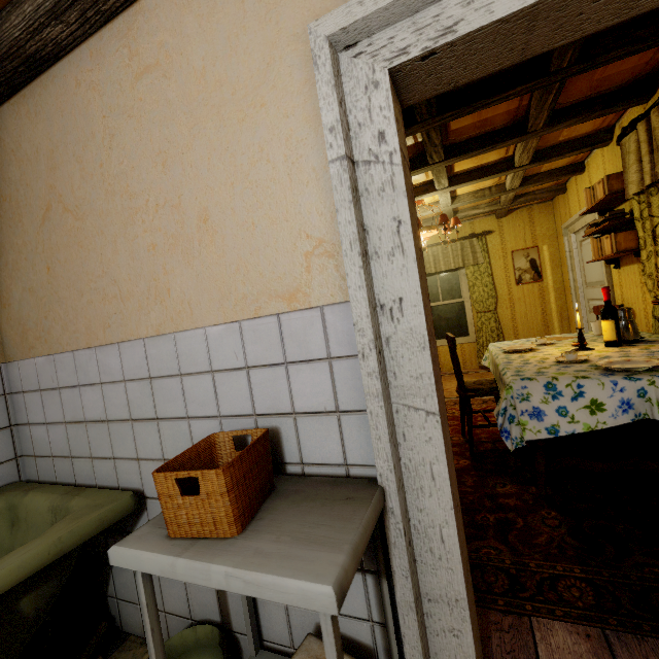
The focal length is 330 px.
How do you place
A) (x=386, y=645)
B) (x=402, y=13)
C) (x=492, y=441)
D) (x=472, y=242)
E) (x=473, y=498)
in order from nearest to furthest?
(x=402, y=13) → (x=386, y=645) → (x=473, y=498) → (x=492, y=441) → (x=472, y=242)

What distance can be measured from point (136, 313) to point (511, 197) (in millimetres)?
5250

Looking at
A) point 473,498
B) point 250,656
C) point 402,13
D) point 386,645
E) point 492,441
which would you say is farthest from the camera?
point 492,441

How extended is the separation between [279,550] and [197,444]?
0.47 m

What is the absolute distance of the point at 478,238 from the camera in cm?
609

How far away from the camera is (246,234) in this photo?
1.22m

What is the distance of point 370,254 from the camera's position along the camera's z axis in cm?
104

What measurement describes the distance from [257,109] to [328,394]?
103 cm

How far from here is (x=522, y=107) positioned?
2748mm

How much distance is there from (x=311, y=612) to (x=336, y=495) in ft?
2.00

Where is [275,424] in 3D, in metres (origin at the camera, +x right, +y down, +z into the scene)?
(-0.20, 0.36, 1.23)

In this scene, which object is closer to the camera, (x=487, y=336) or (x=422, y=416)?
(x=422, y=416)

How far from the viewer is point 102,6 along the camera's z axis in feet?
4.35

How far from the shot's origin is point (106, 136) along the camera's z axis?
1455 mm

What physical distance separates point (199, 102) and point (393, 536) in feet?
5.50

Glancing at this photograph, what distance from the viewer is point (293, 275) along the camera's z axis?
1.15 metres

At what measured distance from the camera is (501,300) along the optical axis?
6.17 m

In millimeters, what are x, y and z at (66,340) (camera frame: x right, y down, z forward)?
(-1345, 55, 1685)

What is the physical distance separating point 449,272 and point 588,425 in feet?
16.9

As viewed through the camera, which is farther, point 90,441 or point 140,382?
point 90,441

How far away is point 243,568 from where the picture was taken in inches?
29.7

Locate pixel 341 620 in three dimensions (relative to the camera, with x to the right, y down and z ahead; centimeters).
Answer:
(4, 105, 119)

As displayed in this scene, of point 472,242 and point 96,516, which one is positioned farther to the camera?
point 472,242
